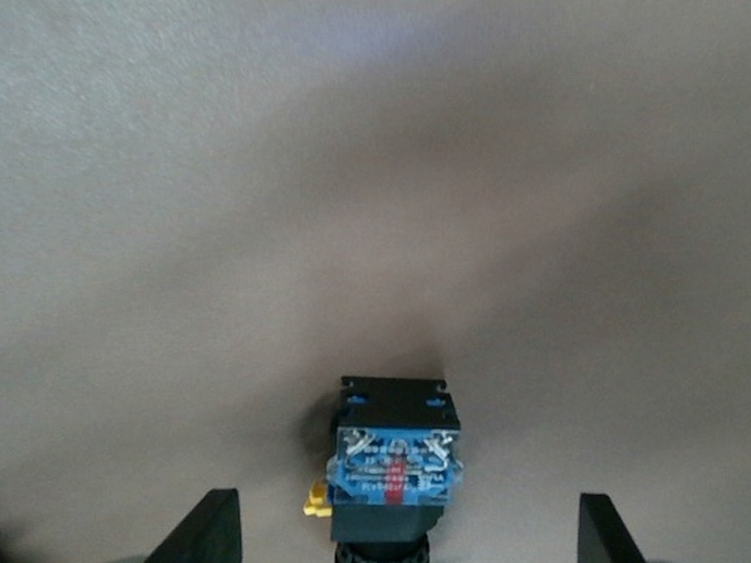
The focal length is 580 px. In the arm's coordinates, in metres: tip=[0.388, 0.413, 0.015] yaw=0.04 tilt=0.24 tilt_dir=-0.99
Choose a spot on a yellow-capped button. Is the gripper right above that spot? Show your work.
Yellow-capped button: at (394, 496)
Going straight down, the gripper lands at: (414, 507)
Error right in the picture ≈ -0.006 m
Error up in the picture ≈ 0.011 m
Picture right, in the arm's axes = (cos(yaw), sin(yaw)) = (cos(0.04), sin(0.04)) = (0.999, 0.040)
Picture up, in the arm's axes = (-sin(yaw), cos(yaw)) = (-0.040, 0.999)
Move = error right · picture right + error up · picture up = -0.006 · (0.999, 0.040) + 0.011 · (-0.040, 0.999) = (-0.006, 0.011) m
New position = tip + move = (0.388, 0.413) + (-0.006, 0.011) = (0.382, 0.424) m
Distance to move = √((-0.006)² + 0.011²) = 0.013 m
Lined up (within 0.02 m)? 0.013 < 0.02, so yes
